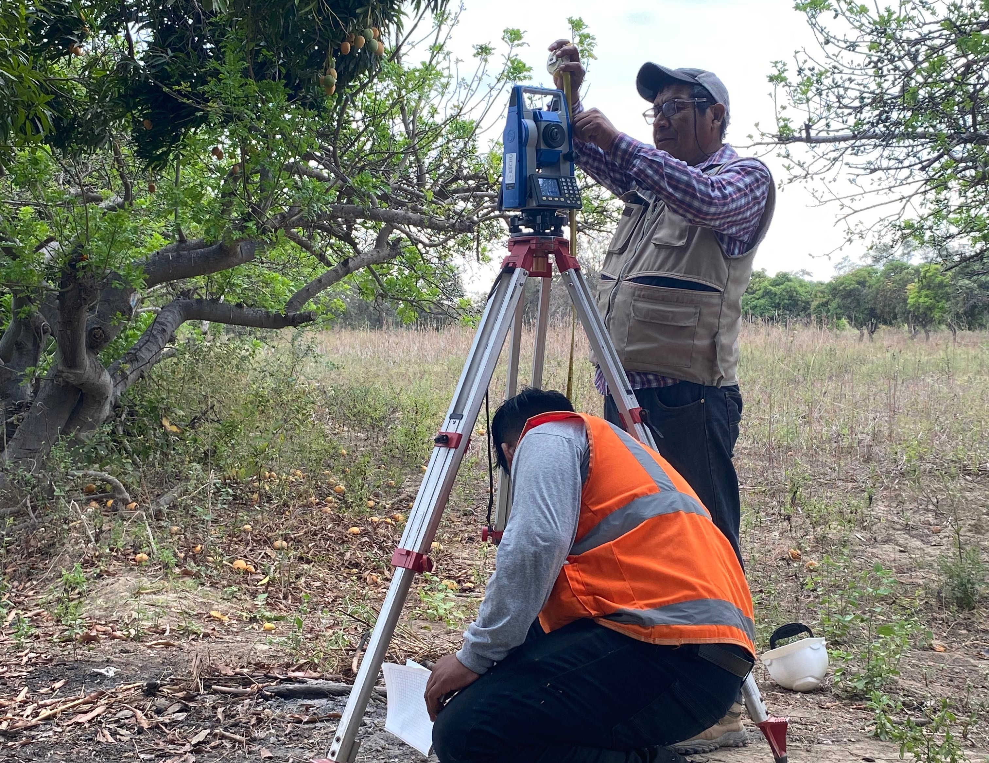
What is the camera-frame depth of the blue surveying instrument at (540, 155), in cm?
224.8
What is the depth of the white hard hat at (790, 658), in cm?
294.3
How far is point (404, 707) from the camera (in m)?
2.109
